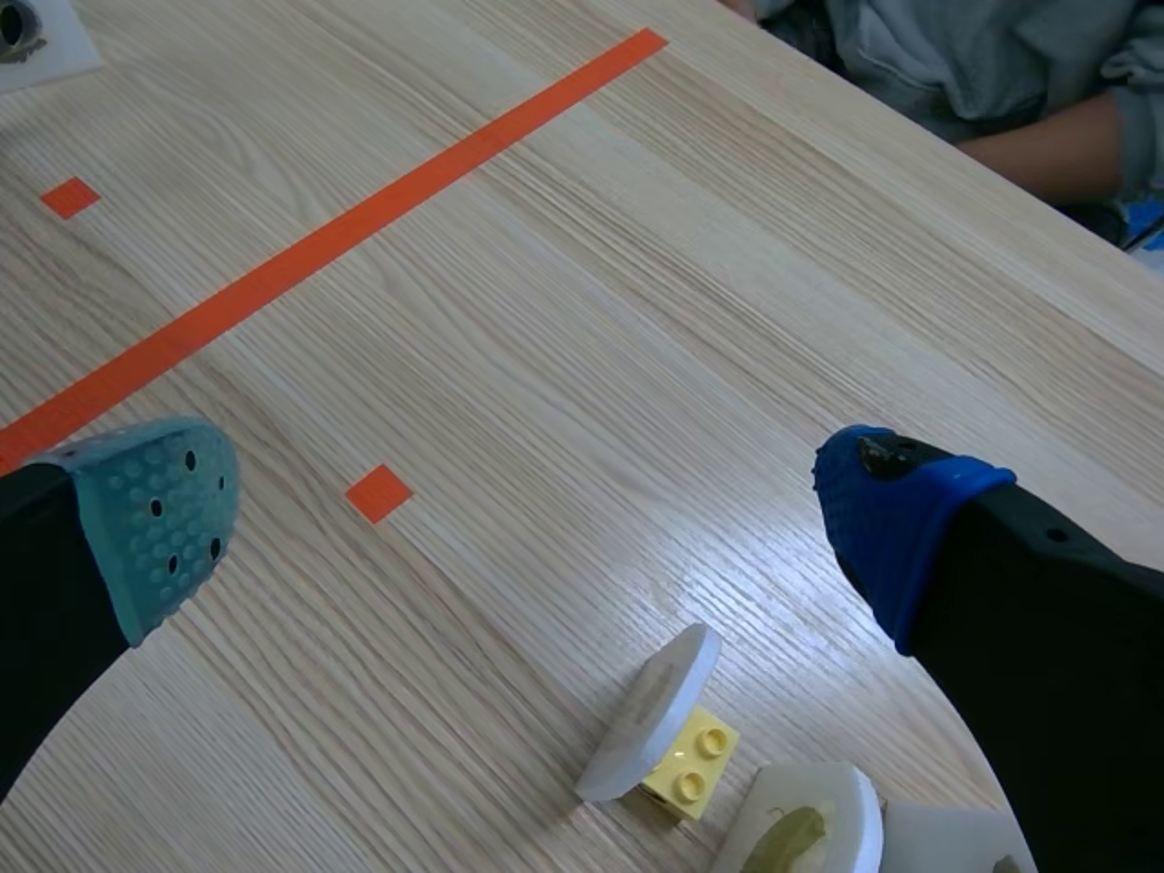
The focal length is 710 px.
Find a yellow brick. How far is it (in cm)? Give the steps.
Location: (692, 761)
Edge pixels: (666, 807), (723, 724)
Size in the image = sqrt((723 - 666)^2 + (807 - 724)^2) = 101 px
True size ≈ 3.3 cm
Distance = focal length * true size / size in the image = 710 * 3.3 / 101 = 23.2 cm
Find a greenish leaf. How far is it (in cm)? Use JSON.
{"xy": [799, 837], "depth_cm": 20.0}
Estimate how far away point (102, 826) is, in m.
0.224
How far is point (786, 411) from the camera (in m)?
0.331
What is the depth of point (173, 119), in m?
0.367
